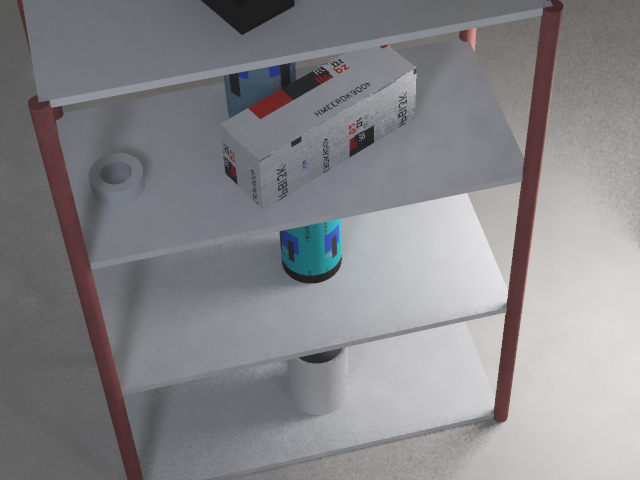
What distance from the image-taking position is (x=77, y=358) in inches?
71.86

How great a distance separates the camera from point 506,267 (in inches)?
74.87

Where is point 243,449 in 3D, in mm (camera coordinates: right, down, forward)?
(-94, 258, 1719)

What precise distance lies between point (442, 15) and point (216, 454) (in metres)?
0.709

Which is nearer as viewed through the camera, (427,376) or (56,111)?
(56,111)

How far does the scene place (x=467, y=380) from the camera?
69.86 inches

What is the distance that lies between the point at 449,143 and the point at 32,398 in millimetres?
683

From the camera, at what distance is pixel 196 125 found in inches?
57.60

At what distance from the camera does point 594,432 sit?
1730 mm

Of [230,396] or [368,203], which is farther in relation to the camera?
[230,396]

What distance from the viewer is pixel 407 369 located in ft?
5.866

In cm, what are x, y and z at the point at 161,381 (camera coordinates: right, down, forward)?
(-17.3, 15.4, 152.2)

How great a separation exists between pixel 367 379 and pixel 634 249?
0.428 meters

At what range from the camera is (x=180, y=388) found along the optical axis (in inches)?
70.06

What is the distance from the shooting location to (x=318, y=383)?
1.694 metres

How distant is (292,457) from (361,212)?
17.45 inches

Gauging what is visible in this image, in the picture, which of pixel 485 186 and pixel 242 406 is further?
pixel 242 406
